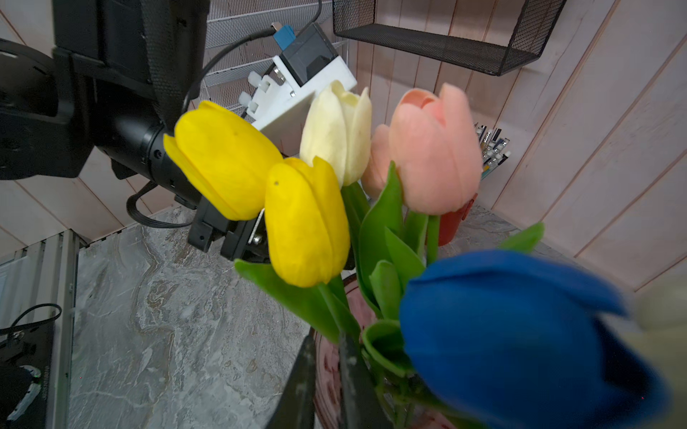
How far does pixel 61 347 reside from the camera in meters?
0.35

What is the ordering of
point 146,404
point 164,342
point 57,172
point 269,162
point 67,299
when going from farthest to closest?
point 67,299
point 164,342
point 146,404
point 57,172
point 269,162

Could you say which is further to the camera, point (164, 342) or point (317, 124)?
point (164, 342)

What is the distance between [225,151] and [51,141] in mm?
129

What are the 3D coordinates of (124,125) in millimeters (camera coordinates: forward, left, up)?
(159, 135, 53)

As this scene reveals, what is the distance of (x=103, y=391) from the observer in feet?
1.03

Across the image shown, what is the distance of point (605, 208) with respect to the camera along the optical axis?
368 mm

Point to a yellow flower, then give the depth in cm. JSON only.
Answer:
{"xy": [307, 222], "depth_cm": 8.1}

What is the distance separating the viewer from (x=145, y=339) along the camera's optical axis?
35.5 cm

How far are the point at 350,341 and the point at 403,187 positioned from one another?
2.18 inches

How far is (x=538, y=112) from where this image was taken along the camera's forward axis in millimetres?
392

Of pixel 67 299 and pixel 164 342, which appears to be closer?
pixel 164 342

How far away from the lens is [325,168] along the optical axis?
0.09m

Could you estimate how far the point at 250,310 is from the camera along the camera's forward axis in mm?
375

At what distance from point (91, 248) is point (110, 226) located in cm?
10.1

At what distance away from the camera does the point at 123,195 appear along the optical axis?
1.817 ft

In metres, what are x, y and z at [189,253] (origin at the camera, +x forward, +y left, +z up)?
(0.458, 0.267, -0.075)

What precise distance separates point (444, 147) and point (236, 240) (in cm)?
12.0
